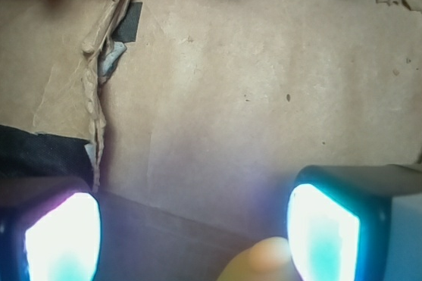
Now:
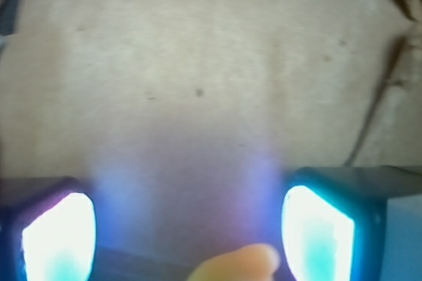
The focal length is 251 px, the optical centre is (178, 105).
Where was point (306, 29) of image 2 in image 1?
[378, 48]
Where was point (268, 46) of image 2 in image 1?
[347, 61]
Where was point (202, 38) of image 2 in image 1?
[292, 52]
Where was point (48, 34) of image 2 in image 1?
[163, 44]
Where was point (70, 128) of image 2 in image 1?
[178, 121]
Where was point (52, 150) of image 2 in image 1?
[162, 138]
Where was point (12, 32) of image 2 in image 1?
[133, 40]
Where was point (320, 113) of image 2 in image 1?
[389, 118]
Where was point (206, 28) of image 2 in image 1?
[295, 44]
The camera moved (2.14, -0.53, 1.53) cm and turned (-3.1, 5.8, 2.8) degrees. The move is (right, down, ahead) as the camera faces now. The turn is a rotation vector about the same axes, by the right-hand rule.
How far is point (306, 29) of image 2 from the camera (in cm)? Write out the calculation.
Same point in image 1: (378, 48)
Lens distortion: too large to triangulate
Depth ~ 6.6 cm
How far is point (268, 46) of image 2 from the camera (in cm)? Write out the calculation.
Same point in image 1: (347, 61)
Lens distortion: too large to triangulate
Depth ~ 6.7 cm
